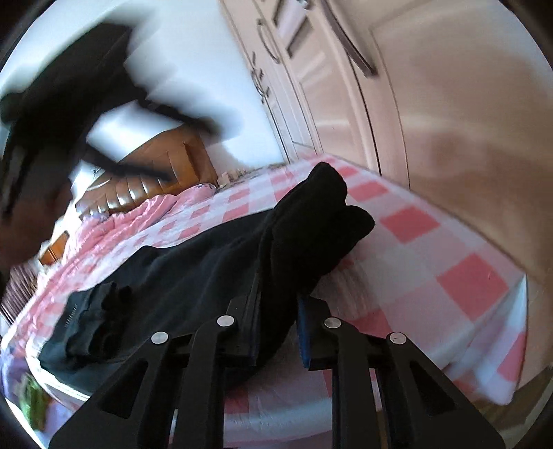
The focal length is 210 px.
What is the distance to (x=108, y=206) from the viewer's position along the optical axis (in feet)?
5.59

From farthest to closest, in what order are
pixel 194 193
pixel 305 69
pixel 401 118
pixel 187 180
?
pixel 187 180 → pixel 194 193 → pixel 305 69 → pixel 401 118

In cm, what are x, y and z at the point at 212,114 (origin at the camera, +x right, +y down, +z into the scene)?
(-58.0, -101.9, 163.0)

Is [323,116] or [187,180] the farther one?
[187,180]

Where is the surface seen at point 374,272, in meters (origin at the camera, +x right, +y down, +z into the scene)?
(0.086, 0.038, 0.174)

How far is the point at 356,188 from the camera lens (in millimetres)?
337

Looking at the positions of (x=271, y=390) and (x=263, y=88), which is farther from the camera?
(x=263, y=88)

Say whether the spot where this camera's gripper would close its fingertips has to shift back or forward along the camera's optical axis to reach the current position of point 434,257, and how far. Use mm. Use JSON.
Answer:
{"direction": "forward", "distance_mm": 27}

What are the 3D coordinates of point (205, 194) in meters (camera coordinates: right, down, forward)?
(-0.530, -0.257, 1.502)

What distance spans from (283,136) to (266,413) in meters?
1.37

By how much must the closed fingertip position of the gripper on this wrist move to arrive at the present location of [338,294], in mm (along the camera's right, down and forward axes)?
(50, 17, 39)

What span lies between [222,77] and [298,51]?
149.1 centimetres

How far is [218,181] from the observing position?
182.0 centimetres

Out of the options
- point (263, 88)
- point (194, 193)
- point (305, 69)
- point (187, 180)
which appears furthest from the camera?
point (187, 180)

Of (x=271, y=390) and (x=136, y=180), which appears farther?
(x=136, y=180)

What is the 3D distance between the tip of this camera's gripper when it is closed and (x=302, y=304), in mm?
37

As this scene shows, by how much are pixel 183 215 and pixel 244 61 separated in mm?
1591

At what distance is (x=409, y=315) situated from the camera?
124 millimetres

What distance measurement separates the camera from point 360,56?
0.20 m

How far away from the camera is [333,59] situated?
287mm

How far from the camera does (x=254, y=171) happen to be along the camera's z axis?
185.3cm

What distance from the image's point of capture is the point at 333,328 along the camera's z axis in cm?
7.4

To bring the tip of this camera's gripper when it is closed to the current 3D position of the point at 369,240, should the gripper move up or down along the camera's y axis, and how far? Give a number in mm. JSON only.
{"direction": "up", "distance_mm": 25}

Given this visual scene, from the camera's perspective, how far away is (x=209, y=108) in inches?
63.17

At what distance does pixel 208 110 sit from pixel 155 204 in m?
0.95

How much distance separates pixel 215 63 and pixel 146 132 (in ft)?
2.96

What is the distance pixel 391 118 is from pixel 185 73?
78.17 inches
